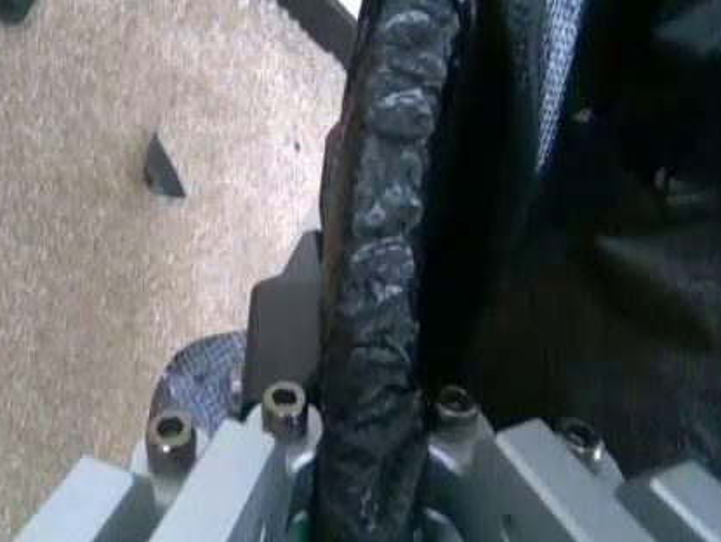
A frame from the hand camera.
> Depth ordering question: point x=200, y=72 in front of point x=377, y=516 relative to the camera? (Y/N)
N
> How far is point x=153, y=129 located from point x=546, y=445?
The estimated distance from point x=546, y=445 to point x=153, y=129 is 412 mm.
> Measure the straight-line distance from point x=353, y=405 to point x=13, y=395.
The actual distance between point x=353, y=405 and point x=13, y=395 is close to 317 mm.
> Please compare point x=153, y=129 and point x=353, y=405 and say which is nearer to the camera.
Between point x=153, y=129 and point x=353, y=405, the one that comes first in depth is point x=353, y=405.
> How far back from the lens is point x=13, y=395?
Measured from the camera, point x=13, y=395 is 323 mm away.
